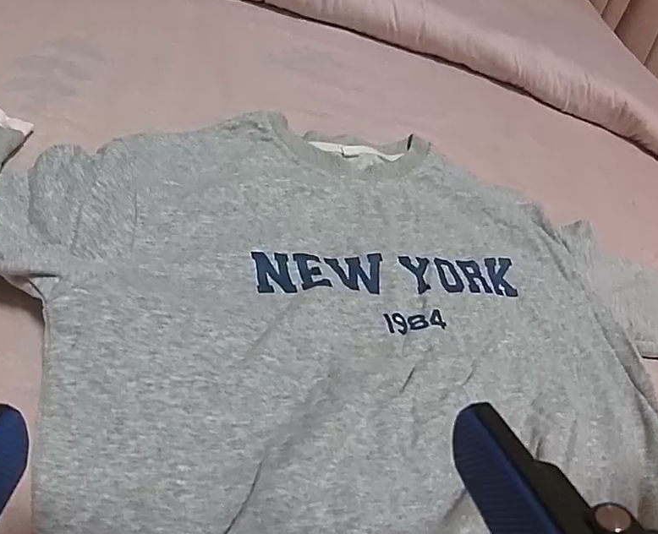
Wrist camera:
- What's the range from the camera to the grey sweatshirt at (x=288, y=386)? No need to be exact. Write numbers in words.
- twenty-seven centimetres
- Between the surface at (x=583, y=257) and the surface at (x=499, y=65), which is further from where the shot was taken?
- the surface at (x=499, y=65)
- How far away does the surface at (x=131, y=461) sit from the point where this was shot? No need to be exact. Write numbers in words.
- twenty-two centimetres
- So is the surface at (x=618, y=89) further from the camera than 50 centimetres, would you say? Return a boolean.
- true
- So is the surface at (x=447, y=214) further from the camera than 90 centimetres, would you say? Return a boolean.
- false
- what is distance of the surface at (x=274, y=91) to the camera
No need to be exact. Write numbers in words.
- fifty centimetres
- Quick sanity check: the surface at (x=287, y=117) more than 100 centimetres out from the camera? Return a boolean.
- false
